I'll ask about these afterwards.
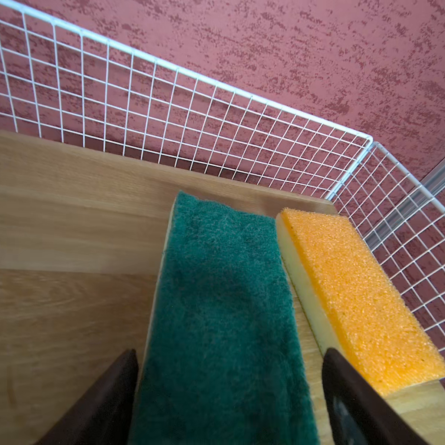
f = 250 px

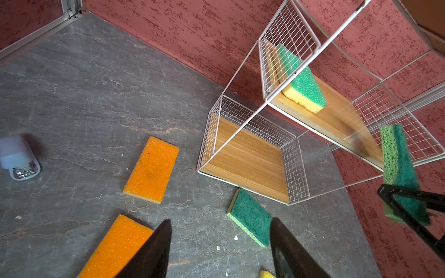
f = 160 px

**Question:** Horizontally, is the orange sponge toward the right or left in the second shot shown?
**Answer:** left

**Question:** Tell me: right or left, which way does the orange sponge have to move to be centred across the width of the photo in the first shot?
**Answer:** left

